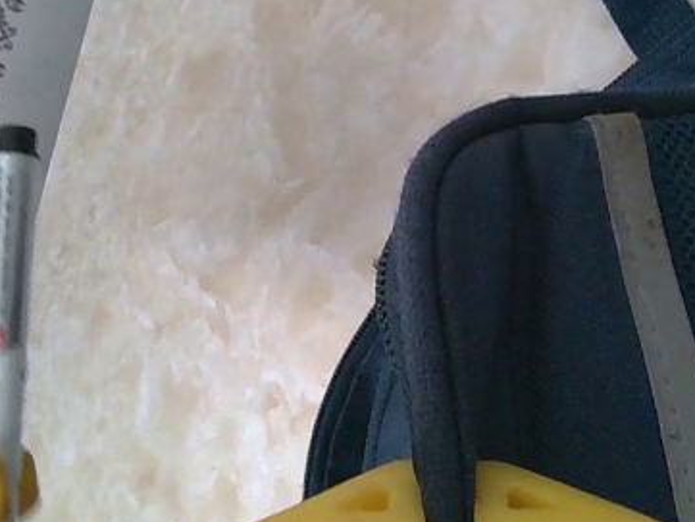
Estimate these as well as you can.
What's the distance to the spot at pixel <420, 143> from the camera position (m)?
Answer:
0.325 m.
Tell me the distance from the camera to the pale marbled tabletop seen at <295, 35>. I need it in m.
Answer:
0.414 m.
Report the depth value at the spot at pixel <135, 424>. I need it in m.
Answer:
0.462 m.
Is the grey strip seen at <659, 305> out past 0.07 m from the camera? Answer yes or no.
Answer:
Yes.
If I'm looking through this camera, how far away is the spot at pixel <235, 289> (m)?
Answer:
0.411 m.
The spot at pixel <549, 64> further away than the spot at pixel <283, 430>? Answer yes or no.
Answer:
No.
